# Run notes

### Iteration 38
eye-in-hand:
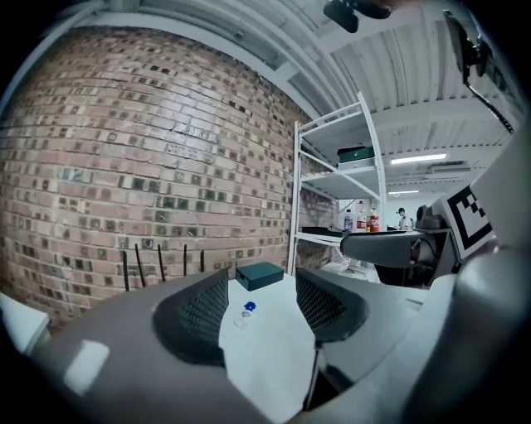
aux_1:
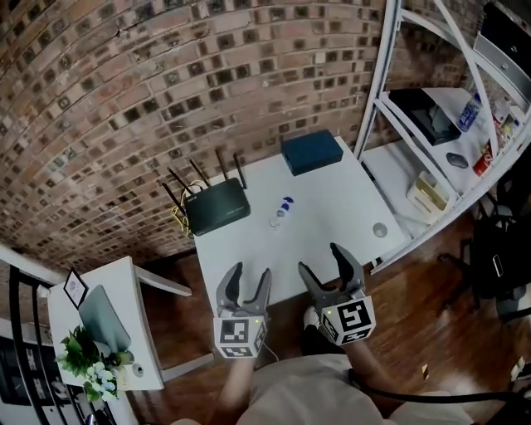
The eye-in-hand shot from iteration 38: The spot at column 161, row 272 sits 371 millimetres from the camera.

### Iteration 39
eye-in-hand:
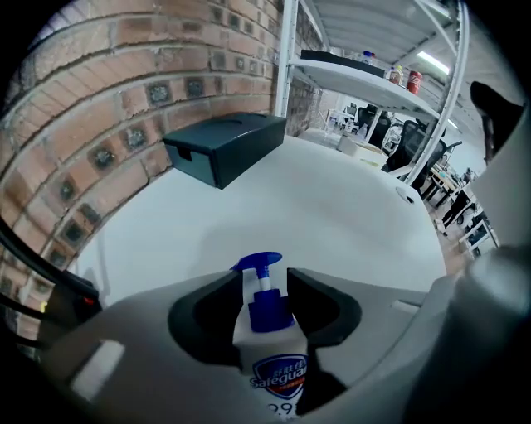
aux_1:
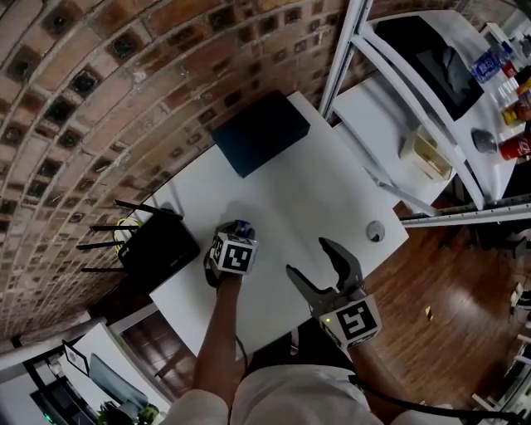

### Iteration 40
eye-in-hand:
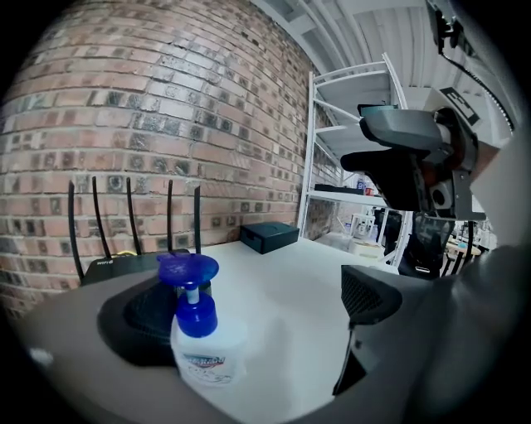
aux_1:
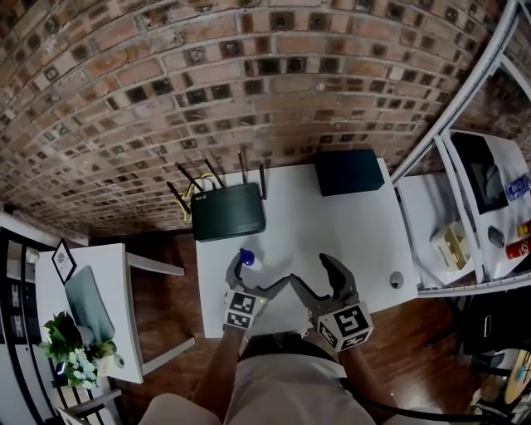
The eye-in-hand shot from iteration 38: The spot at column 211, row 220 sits 586 millimetres from the camera.
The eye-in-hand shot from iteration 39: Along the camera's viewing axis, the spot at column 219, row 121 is 224 millimetres out.
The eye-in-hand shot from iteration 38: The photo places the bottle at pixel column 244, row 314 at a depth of 374 millimetres.
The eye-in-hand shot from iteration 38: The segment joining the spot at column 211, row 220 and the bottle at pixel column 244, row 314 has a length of 430 millimetres.
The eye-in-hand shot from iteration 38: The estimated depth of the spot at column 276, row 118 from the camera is 894 millimetres.
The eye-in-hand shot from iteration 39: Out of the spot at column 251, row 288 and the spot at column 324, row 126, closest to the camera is the spot at column 251, row 288.
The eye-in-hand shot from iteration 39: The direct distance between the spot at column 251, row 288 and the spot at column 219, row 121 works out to 298 millimetres.
